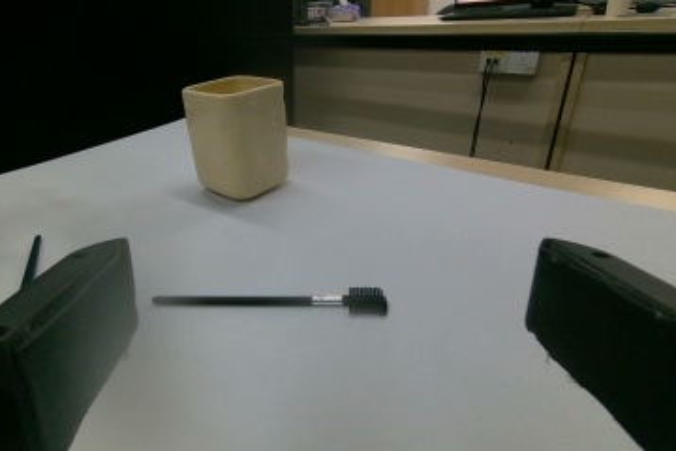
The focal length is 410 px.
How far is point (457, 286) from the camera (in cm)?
28.4
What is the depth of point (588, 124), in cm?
126.3
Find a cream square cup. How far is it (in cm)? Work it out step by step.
Position in the image: (237, 136)
Endpoints: (191, 143), (286, 132)
Span in pixels = √((286 - 191)² + (143 - 132)²) = 96 px
Real span ≈ 9.9 cm
Depth = focal length · real span / span in pixels = 410 · 9.9 / 96 = 42.3 cm
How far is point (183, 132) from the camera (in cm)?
67.6
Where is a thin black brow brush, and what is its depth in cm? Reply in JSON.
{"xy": [273, 301], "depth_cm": 28.1}
